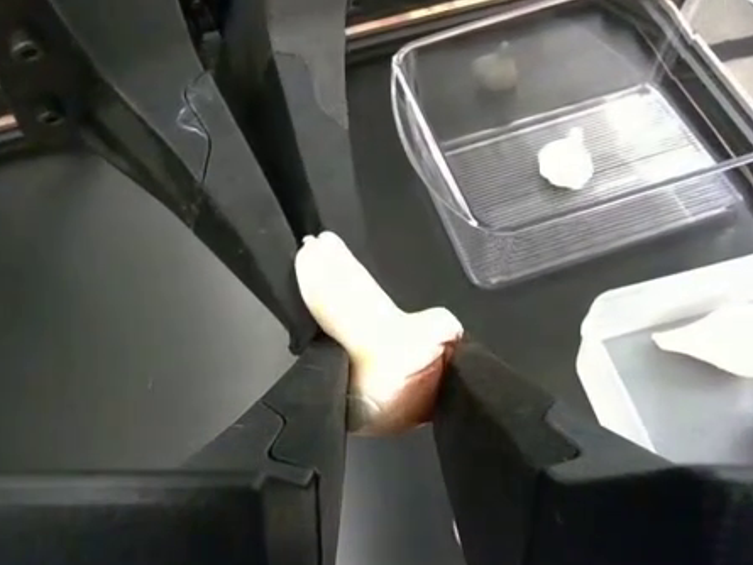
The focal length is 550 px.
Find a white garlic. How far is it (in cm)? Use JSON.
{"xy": [566, 166], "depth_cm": 41.4}
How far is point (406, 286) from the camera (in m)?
0.388
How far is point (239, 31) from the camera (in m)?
0.109
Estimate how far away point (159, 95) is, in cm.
9.1
